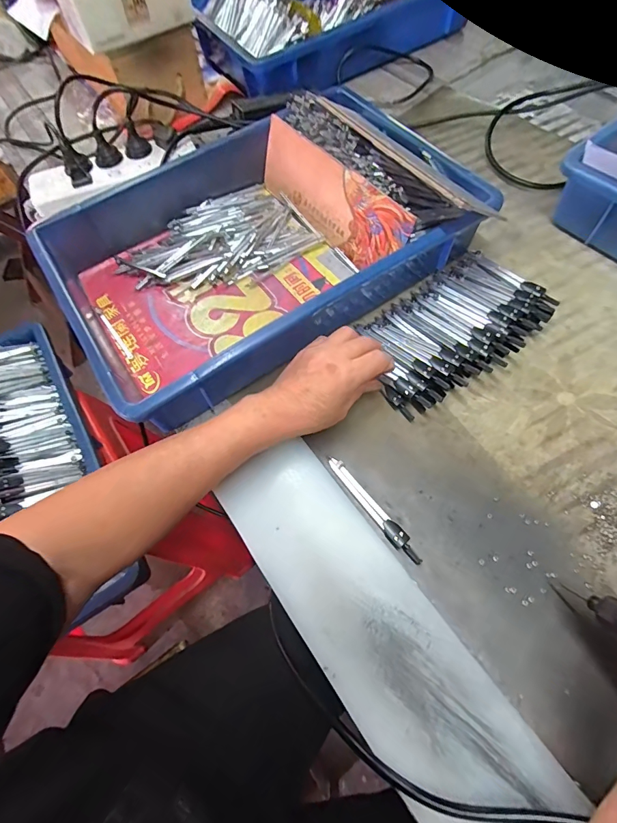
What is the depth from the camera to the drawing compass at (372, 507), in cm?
34.0
